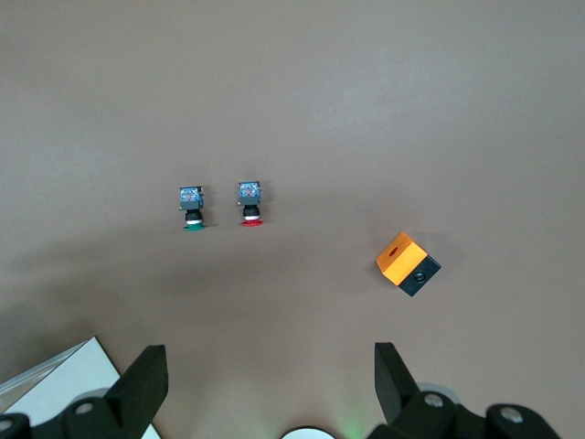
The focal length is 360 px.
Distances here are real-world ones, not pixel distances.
the spot at (313, 172) to the spot at (230, 288) straight line = 0.273 m
farther one between the spot at (302, 404) and the spot at (297, 45) = The spot at (302, 404)
the spot at (371, 190) observed depth = 0.623 m
